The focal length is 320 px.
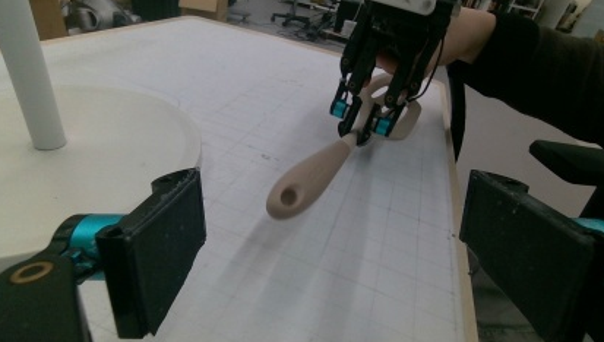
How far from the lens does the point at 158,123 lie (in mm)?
272

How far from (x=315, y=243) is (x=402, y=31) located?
186 millimetres

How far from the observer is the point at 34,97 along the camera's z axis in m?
0.20

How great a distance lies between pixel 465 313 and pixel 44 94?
292 mm

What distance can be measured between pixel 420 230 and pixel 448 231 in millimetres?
23

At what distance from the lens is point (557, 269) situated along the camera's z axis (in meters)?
0.06

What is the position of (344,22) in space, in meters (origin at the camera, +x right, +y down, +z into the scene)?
(0.463, -1.622, 3.448)

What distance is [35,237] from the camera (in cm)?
16.1

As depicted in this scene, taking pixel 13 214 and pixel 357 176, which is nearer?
pixel 13 214

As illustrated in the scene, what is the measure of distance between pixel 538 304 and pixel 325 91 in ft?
1.28

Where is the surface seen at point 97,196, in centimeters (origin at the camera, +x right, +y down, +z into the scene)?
(-12.4, 1.6, 19.1)

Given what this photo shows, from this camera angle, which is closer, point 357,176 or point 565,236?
point 565,236

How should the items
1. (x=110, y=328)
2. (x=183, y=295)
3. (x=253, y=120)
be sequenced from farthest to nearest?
(x=253, y=120) > (x=183, y=295) > (x=110, y=328)

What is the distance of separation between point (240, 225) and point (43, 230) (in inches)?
4.13

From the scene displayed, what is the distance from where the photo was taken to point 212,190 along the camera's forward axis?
23.0 cm

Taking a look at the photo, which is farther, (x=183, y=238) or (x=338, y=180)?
(x=338, y=180)

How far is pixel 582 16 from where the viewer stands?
4.08m

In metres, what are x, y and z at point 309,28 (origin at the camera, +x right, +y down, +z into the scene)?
(0.082, -1.601, 3.544)

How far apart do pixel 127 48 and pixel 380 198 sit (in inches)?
15.76

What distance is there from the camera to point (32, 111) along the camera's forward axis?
0.20 m

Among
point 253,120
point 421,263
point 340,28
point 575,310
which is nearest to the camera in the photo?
point 575,310

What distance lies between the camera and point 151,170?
0.22m

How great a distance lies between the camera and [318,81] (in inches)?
18.13
